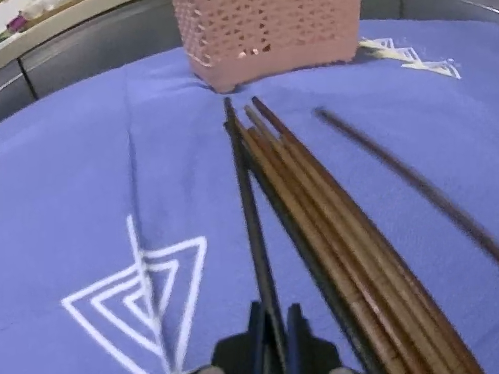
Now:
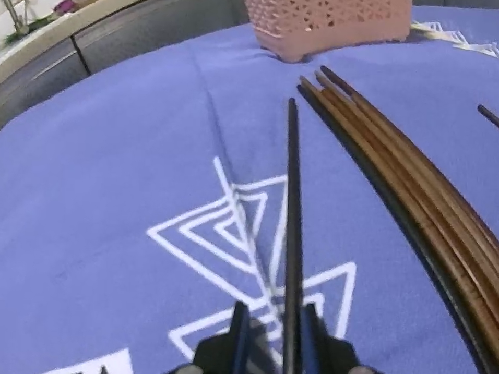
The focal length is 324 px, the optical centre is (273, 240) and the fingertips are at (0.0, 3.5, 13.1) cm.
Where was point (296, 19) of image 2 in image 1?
[227, 45]
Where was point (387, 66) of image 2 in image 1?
[327, 94]
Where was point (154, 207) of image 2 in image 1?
[69, 271]
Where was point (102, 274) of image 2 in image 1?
[22, 343]
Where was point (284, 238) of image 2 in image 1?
[193, 316]
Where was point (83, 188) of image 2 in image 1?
[8, 241]
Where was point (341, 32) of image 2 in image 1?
[278, 57]
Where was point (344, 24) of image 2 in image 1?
[281, 48]
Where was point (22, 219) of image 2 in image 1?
out of view
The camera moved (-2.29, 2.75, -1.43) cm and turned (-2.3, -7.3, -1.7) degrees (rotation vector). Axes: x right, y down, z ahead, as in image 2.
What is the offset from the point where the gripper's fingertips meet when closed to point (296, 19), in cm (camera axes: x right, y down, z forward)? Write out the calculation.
In image 1: (227, 45)
Lens distortion: too large to triangulate
Estimated depth ≈ 22.9 cm
Right of the camera ≈ 2.0 cm
Down from the camera ≈ -18.9 cm
From the fingertips = (right, down, depth) - fingertips = (2.0, -18.9, 22.9) - (0.0, 3.5, 13.1) = (2.0, -22.4, 9.8) cm
Would closing now pinch that exact spot? no
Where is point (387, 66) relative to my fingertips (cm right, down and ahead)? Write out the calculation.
In image 1: (327, 94)
Lens distortion: too large to triangulate
Estimated depth ≈ 23.4 cm
Right of the camera ≈ 9.7 cm
Down from the camera ≈ -14.8 cm
From the fingertips = (right, down, depth) - fingertips = (9.7, -14.8, 23.4) - (0.0, 3.5, 13.1) = (9.7, -18.3, 10.3) cm
Would closing now pinch that exact spot? no
